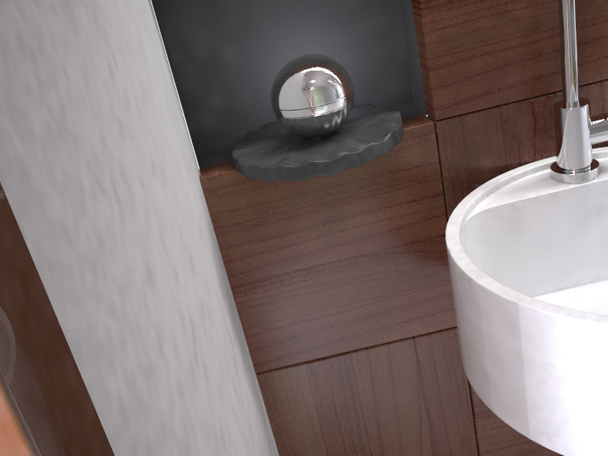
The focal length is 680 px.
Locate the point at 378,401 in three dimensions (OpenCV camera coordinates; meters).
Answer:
(0.11, 0.27, 1.06)

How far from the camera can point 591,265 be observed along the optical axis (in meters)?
0.90

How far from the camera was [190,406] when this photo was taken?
1.57 feet

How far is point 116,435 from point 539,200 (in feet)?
2.24

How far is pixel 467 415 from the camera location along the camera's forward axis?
109cm

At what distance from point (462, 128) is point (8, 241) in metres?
0.74

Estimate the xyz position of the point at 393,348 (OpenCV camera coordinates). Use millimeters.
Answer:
(132, 179, 1020)

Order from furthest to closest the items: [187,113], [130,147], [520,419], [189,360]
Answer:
[187,113], [520,419], [189,360], [130,147]

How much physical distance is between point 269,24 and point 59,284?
0.72 metres

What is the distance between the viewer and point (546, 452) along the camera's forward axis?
1135mm

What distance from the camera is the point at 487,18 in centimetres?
84

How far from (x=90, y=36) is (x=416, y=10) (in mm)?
513

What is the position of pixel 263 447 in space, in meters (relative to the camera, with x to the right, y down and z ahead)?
(-0.05, 0.29, 0.89)

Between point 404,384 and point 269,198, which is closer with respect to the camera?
point 269,198

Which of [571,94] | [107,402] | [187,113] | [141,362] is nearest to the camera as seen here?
[107,402]

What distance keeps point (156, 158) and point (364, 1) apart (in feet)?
1.54

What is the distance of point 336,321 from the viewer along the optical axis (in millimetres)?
989

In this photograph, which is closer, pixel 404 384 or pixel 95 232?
pixel 95 232

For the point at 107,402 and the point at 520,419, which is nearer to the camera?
the point at 107,402

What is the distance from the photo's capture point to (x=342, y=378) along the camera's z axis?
3.38 ft

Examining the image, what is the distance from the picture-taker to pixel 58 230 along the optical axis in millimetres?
286

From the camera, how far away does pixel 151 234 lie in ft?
1.59

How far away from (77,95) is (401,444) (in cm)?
88
